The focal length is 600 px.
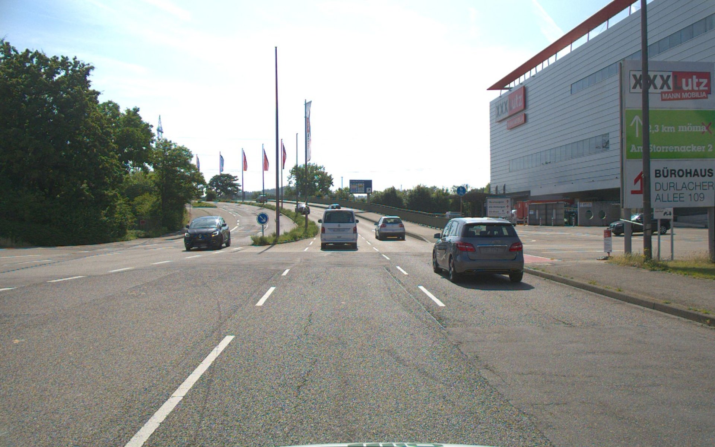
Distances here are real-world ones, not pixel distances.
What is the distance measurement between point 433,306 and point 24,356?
6.26m

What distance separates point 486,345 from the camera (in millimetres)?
7072

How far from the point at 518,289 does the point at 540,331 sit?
4.93 m

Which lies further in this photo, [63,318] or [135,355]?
[63,318]

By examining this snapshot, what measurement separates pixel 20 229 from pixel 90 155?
1345 cm

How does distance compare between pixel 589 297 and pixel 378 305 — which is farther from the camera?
pixel 589 297

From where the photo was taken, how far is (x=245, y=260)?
817 inches

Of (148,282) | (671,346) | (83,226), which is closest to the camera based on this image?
(671,346)

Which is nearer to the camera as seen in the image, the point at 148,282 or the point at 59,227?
the point at 148,282

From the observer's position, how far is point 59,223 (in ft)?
140

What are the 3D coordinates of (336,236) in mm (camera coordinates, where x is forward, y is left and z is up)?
(29288, 1290, -782)

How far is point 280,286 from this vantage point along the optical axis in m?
13.3

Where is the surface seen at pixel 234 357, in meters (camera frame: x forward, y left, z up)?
(6.56, 1.40, -1.43)

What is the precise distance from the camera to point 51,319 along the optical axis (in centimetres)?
890

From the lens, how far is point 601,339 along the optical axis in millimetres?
7473

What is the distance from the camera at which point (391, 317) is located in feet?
30.7

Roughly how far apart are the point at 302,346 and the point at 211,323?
2.08 m

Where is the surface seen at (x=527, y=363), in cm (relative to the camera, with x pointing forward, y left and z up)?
(625, -170, -142)

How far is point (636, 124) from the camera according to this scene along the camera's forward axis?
59.6 feet

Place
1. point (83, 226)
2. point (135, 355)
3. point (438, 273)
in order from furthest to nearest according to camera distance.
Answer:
point (83, 226), point (438, 273), point (135, 355)

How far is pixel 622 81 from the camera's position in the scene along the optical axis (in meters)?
18.1

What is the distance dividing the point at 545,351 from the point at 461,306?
4.03m

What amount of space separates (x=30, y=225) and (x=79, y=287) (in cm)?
3257
